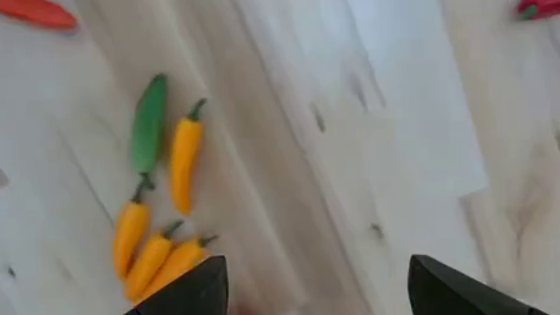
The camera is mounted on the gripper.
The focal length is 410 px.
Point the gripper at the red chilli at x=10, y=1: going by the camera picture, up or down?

Up.

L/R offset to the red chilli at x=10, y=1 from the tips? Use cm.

Left 14.5cm.

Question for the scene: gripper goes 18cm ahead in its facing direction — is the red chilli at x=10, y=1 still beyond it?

No.

